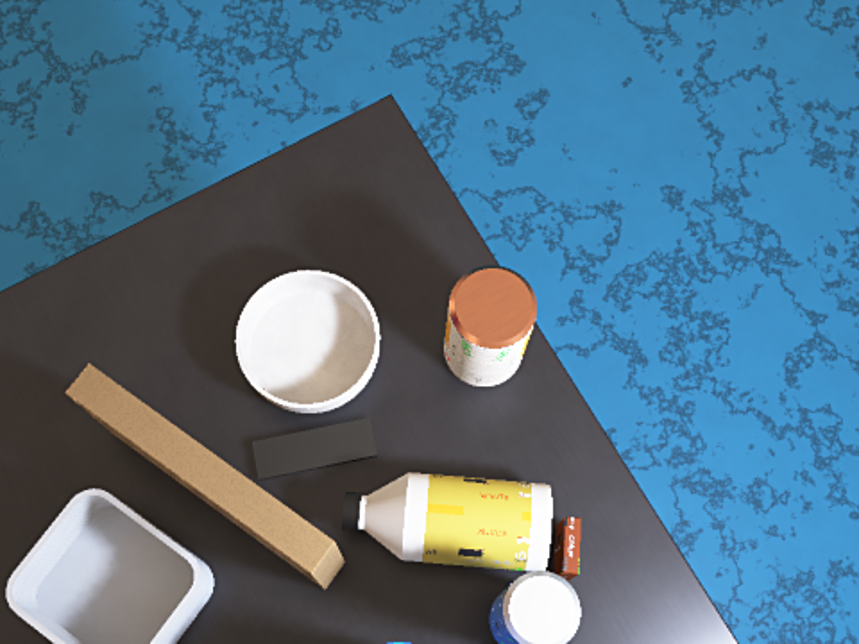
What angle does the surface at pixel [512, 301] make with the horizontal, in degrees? 0
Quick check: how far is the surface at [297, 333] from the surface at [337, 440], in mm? 98
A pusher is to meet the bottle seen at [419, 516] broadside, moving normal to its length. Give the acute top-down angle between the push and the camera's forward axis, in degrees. 5
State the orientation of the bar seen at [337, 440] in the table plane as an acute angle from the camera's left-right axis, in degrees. 12
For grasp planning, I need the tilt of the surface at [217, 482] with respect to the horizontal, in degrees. 0
